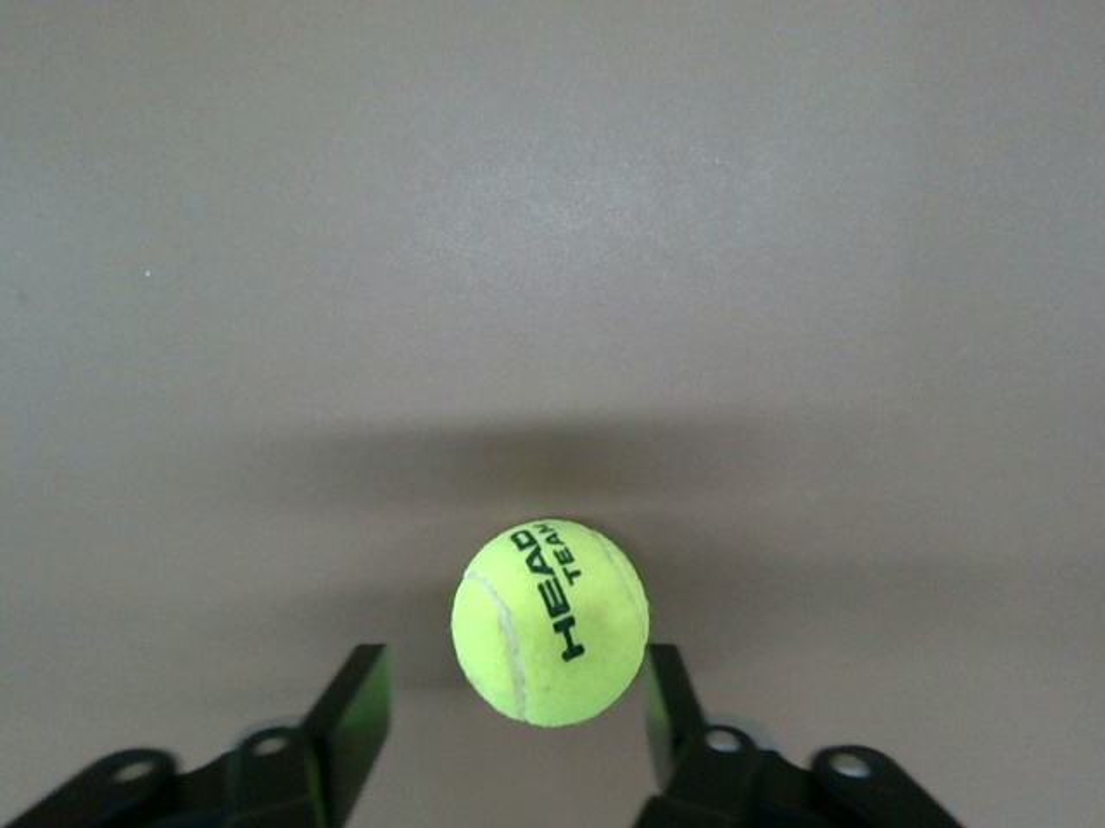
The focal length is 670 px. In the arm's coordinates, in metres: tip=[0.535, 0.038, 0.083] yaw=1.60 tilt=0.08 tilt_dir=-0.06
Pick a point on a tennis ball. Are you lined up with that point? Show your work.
Tennis ball: at (549, 604)
Going straight down, the gripper lands at: (523, 612)
Offset right in the image: about 0.008 m
Offset up in the image: about 0.002 m
Image right, in the arm's axes = (cos(yaw), sin(yaw)) = (cos(1.60), sin(1.60)) = (-0.029, 1.000)
Image up, in the arm's axes = (-sin(yaw), cos(yaw)) = (-1.000, -0.029)
Move = offset right * image right + offset up * image up = 0.008 * (-0.029, 1.000) + 0.002 * (-1.000, -0.029) = (-0.002, 0.008) m
New position = tip + move = (0.535, 0.038) + (-0.002, 0.008) = (0.533, 0.046) m
Length of the move = sqrt((-0.002)^2 + 0.008^2) = 0.008 m
Lined up (within 0.02 m)? 0.008 < 0.02, so yes
